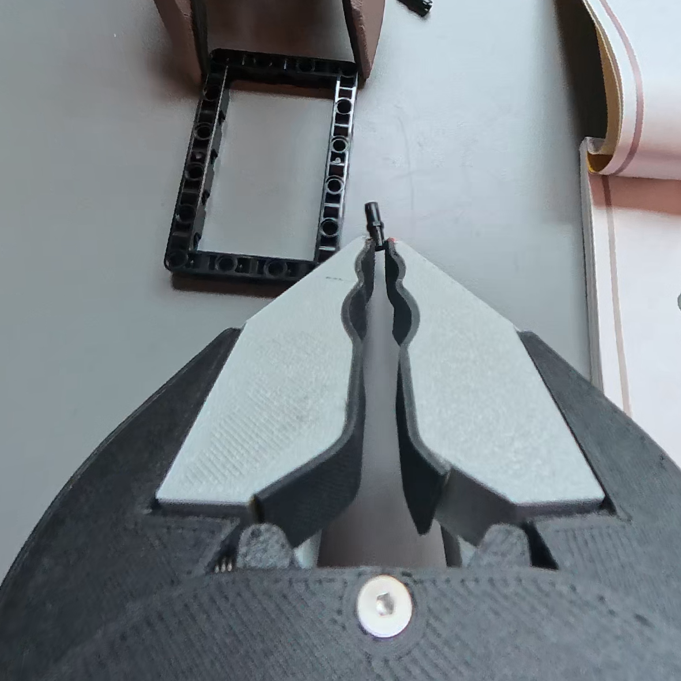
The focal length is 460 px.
Q1. hey which is further back, the small black pin seen at [373, 215] or point [248, 492]
A1. The small black pin seen at [373, 215]

Q2. hey which is further back, point [435, 362] or point [577, 108]
A2. Point [577, 108]

Q3. Between the small black pin seen at [373, 215] and point [248, 492], how far is it (inches)? Round it. Say it as you would aloud.
A3. Four inches

Q4. Tell me how far into the scene point [583, 154] sits, measured from the camera. [inches] Round it. Say it as you would aloud.
A4. Six inches

